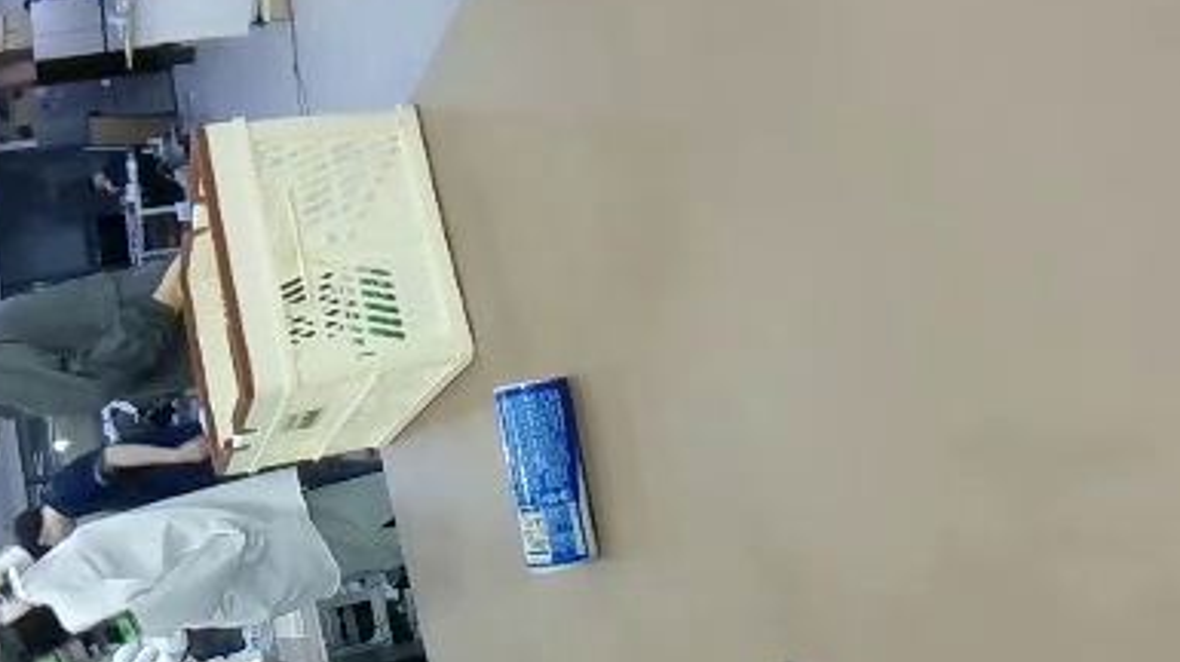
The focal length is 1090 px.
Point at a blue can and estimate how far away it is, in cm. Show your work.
Pixel: (537, 412)
Opposite edges: (531, 385), (561, 564)
Size in the image = √((561 - 531)² + (564 - 385)²) = 181 px
True size ≈ 13.0 cm
Distance from the camera = focal length × true size / size in the image = 1090 × 13.0 / 181 = 78.3 cm
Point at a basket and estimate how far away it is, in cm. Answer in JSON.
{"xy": [326, 314], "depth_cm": 91.6}
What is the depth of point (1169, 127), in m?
0.30
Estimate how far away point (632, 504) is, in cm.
71.4
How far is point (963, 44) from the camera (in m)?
0.38
